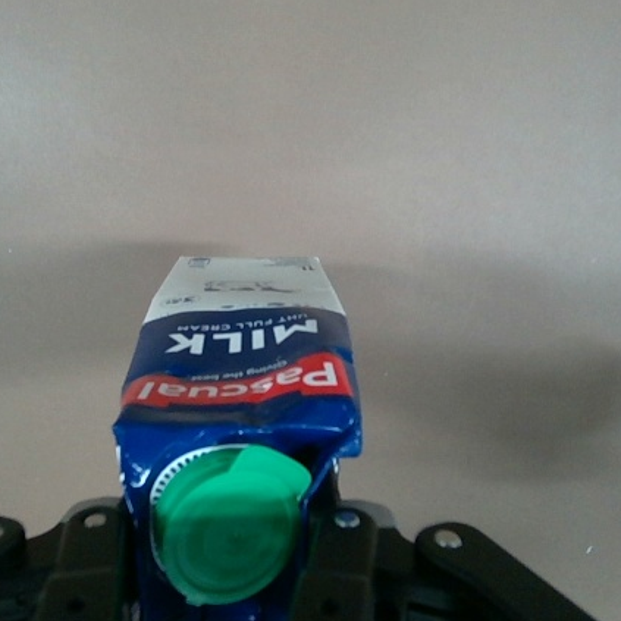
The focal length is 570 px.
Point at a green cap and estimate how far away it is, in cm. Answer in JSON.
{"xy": [228, 524], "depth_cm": 11.5}
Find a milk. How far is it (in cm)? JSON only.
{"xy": [241, 363], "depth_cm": 14.7}
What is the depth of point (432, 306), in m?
0.41
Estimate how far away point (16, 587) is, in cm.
10.6
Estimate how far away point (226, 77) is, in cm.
37.3
